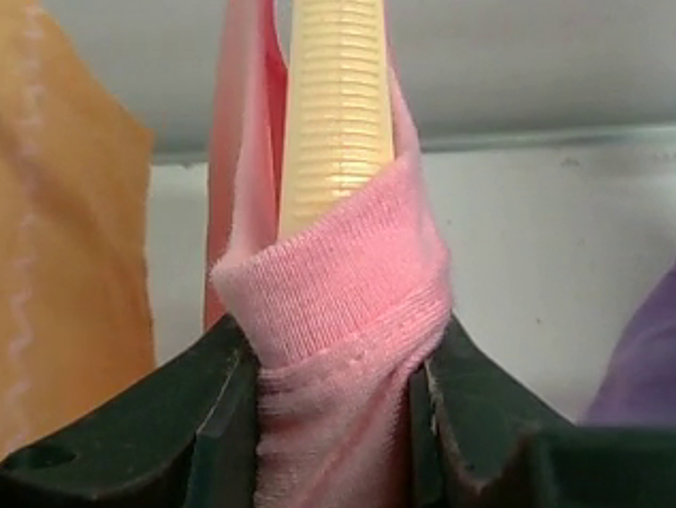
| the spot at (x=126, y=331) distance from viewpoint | 37.8 centimetres |
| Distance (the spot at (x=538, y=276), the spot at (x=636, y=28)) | 22.3 centimetres |
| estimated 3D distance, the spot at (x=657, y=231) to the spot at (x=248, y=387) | 60.6 centimetres |
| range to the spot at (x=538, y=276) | 63.2 centimetres |
